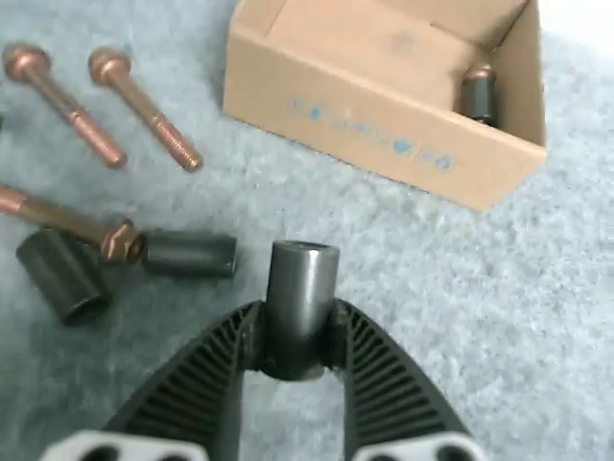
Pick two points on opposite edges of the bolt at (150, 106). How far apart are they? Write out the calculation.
Physical span ≈ 7.2 cm
Endpoints: (93, 51), (199, 154)
Span in the image = √((199 - 93)² + (154 - 51)²) = 148 px
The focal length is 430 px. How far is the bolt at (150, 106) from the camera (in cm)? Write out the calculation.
Depth = focal length · physical span / span in the image = 430 · 7.2 / 148 = 20.9 cm
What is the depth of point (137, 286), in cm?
17.4
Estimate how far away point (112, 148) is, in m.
0.195
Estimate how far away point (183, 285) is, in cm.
17.9
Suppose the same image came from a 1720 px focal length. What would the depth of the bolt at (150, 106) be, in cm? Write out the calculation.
Depth = focal length · physical span / span in the image = 1720 · 7.2 / 148 = 83.7 cm
